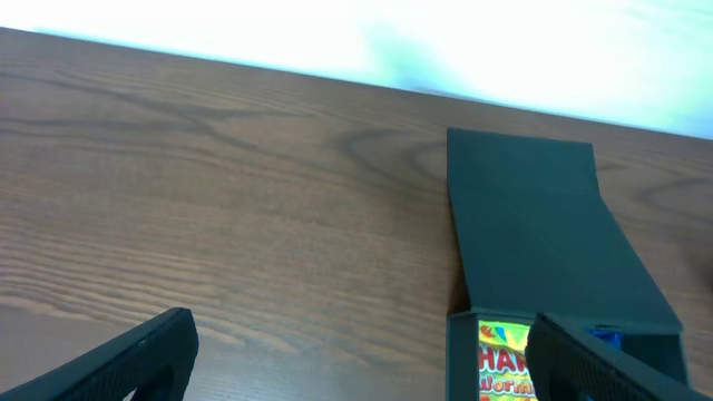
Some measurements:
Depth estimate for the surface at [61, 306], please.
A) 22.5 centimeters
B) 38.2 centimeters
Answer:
B) 38.2 centimeters
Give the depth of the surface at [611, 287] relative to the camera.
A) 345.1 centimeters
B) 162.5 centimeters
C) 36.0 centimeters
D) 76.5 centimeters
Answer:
C) 36.0 centimeters
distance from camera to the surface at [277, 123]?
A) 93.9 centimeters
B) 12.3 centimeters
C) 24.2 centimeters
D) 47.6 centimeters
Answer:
D) 47.6 centimeters
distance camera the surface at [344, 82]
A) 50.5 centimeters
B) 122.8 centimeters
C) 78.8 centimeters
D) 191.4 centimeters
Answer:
A) 50.5 centimeters
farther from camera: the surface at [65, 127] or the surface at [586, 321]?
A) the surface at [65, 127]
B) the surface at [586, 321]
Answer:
A) the surface at [65, 127]
